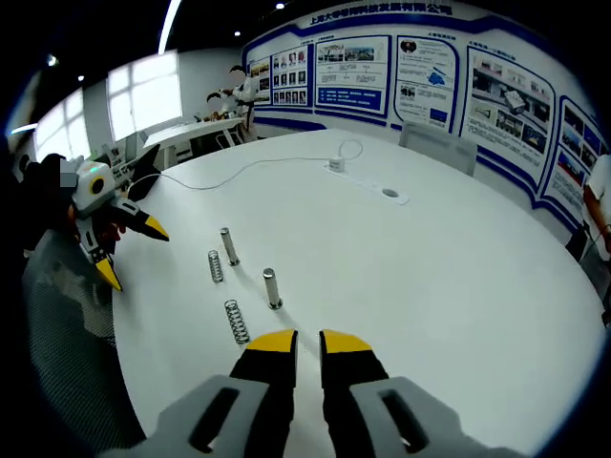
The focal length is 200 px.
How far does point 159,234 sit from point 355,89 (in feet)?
8.409

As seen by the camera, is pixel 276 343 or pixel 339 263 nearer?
pixel 276 343

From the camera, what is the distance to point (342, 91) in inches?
81.62

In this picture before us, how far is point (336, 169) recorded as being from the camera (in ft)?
1.703

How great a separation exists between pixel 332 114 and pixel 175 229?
270.7 cm

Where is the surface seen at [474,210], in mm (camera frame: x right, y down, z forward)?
(463, -70, 424)

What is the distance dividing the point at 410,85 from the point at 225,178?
207.1 cm

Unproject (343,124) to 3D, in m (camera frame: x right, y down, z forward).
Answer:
(0.452, -1.476, 2.367)

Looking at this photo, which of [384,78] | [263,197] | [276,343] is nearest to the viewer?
[276,343]

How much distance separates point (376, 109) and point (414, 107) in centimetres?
48.3

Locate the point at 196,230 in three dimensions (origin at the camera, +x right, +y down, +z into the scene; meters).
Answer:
(-0.208, -0.009, 0.329)

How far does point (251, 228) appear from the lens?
1.102 feet

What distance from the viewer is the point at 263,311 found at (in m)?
0.217

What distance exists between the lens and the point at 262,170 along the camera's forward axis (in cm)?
54.4

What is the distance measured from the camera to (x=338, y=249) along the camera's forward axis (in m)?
0.300

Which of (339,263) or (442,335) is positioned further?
(339,263)

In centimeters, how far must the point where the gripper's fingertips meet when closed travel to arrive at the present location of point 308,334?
8.4

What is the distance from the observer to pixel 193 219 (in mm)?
355

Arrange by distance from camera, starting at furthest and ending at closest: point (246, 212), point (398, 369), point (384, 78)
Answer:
point (384, 78) → point (246, 212) → point (398, 369)

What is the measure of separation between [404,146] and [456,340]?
973 mm

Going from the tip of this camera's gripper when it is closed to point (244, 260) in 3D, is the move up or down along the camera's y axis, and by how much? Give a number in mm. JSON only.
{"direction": "up", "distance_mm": 25}

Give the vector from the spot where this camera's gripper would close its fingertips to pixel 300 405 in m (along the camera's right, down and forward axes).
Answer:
(-0.012, 0.094, 0.011)

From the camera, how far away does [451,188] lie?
20.62 inches

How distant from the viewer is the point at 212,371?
0.504 ft

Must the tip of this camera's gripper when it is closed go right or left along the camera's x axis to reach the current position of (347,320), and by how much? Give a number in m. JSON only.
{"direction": "right", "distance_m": 0.039}

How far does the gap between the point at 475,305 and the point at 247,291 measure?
32.6cm

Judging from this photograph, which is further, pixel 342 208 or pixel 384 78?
pixel 384 78
